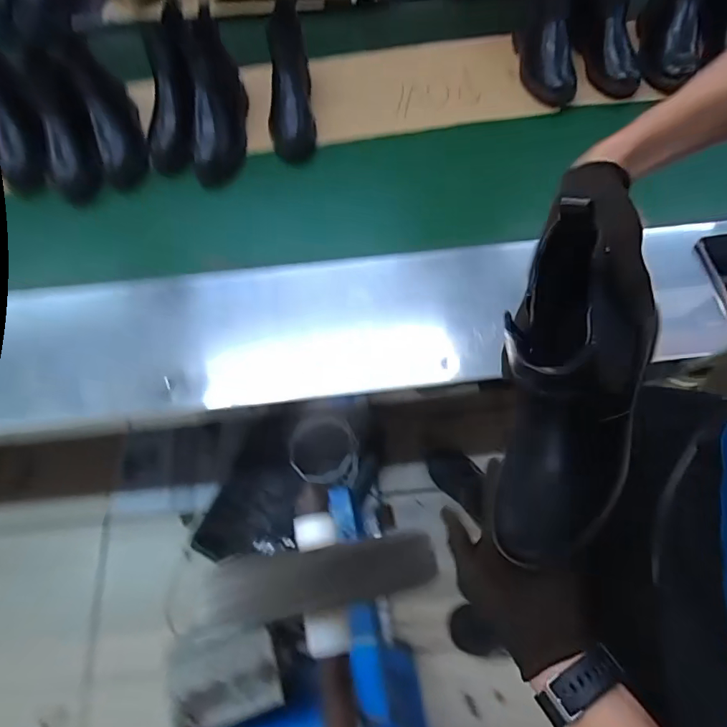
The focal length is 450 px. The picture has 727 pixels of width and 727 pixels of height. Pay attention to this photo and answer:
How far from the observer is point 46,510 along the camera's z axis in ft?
4.190

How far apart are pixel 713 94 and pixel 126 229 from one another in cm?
91.4

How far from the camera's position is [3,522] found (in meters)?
1.239

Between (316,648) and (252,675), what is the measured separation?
0.552m

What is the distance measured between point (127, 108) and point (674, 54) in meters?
1.034

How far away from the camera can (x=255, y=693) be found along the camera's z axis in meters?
0.872

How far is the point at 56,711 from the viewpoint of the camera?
1.123 m

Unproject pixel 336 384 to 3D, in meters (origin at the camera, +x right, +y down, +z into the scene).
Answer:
(-0.043, 0.034, 0.731)

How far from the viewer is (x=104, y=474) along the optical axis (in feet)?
4.945

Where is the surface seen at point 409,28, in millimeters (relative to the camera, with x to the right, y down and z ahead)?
(105, -760, 1030)

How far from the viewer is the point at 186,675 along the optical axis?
2.837 ft

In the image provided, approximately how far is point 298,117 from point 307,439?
709 millimetres

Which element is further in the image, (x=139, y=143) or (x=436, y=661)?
(x=436, y=661)

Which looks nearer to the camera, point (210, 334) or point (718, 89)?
point (718, 89)

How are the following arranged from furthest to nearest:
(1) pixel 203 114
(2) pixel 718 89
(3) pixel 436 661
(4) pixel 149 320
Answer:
(3) pixel 436 661 → (1) pixel 203 114 → (4) pixel 149 320 → (2) pixel 718 89

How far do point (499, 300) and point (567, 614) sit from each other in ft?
1.421

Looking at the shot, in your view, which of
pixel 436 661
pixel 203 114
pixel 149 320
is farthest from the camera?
pixel 436 661

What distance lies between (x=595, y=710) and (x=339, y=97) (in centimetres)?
114.0

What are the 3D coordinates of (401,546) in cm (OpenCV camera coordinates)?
(3.6, 17.6, 43.6)

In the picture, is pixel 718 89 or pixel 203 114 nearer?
pixel 718 89

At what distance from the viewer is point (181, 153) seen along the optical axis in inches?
32.38

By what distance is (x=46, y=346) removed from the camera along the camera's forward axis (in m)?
0.682

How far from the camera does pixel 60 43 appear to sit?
80.9 cm
